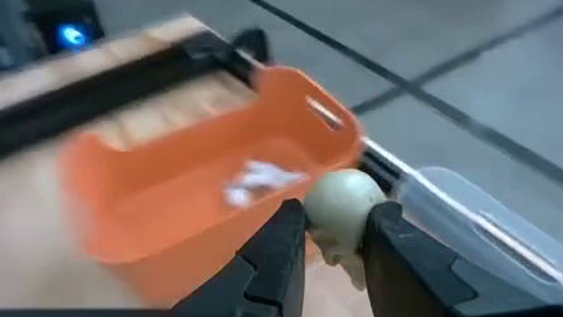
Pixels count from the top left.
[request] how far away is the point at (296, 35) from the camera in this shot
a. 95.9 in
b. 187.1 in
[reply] a
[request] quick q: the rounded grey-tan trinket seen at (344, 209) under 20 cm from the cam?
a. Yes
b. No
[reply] a
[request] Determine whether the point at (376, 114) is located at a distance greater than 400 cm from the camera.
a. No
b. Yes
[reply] a
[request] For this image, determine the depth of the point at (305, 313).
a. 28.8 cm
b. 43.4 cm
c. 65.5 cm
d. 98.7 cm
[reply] a
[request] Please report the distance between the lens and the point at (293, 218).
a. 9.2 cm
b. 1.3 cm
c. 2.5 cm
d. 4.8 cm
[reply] a
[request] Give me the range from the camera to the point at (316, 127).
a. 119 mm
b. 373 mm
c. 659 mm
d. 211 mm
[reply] b
